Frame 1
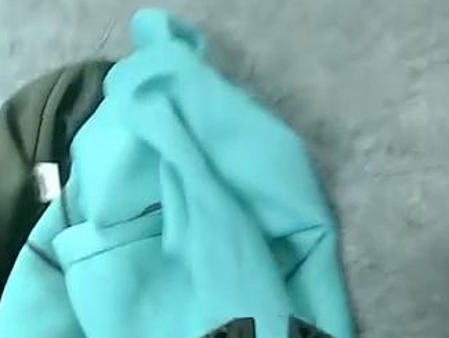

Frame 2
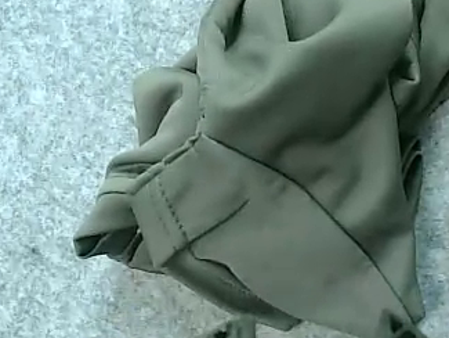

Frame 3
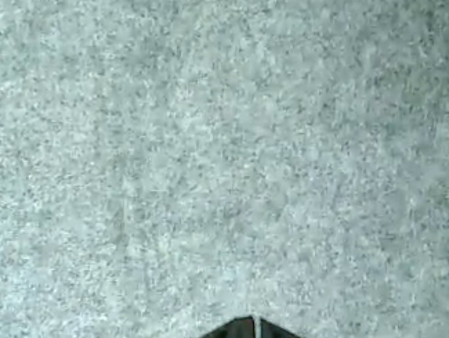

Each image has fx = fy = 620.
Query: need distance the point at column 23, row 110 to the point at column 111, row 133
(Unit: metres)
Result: 0.033 metres
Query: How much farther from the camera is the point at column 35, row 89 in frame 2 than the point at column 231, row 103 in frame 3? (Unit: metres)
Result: 0.108 metres
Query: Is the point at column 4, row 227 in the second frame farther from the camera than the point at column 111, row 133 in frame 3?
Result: yes
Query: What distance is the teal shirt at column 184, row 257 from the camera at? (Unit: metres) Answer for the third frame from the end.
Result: 0.217 metres
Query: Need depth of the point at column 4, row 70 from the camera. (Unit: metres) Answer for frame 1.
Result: 0.322 metres
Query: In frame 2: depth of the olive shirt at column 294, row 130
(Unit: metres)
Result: 0.229 metres
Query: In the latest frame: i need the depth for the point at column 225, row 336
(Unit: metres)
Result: 0.121 metres
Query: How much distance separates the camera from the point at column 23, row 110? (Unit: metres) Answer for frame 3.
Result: 0.241 metres
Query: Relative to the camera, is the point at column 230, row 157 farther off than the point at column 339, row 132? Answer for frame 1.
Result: no
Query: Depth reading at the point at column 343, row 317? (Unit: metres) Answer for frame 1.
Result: 0.230 metres
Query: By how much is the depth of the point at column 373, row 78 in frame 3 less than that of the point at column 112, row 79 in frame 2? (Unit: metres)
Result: 0.104 metres
